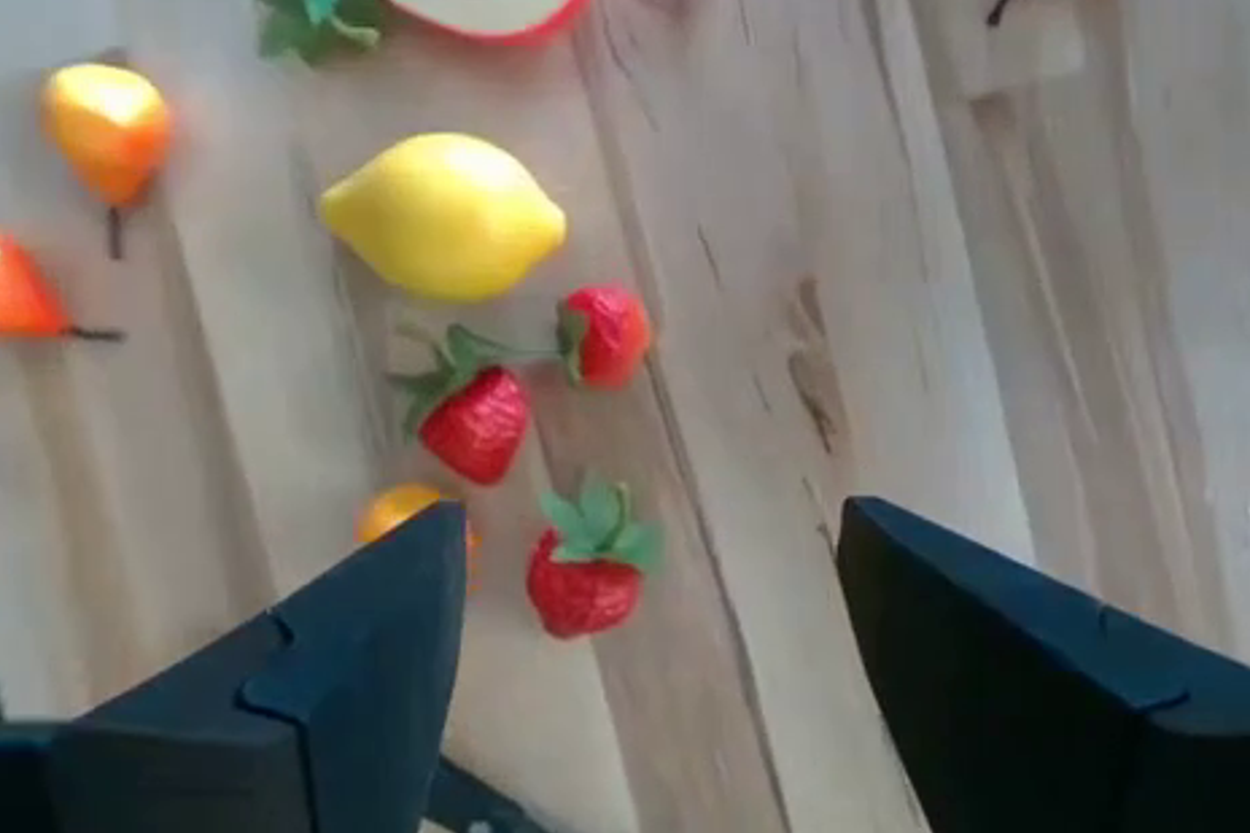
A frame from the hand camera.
[request] Give me the width of the lemon at pixel (445,217), please.
[reply] ~45 millimeters
[request] Which is farther out, the lemon at pixel (445,217) or the knife at pixel (456,796)?
[reply] The knife
[request] Estimate the scattered fruit at pixel (596,553)'s real width, not how big it looks in the image.
[reply] ~31 millimeters
[request] Can you estimate how far the lemon at pixel (445,217) is from the scattered fruit at pixel (596,553)?
[reply] ~96 millimeters
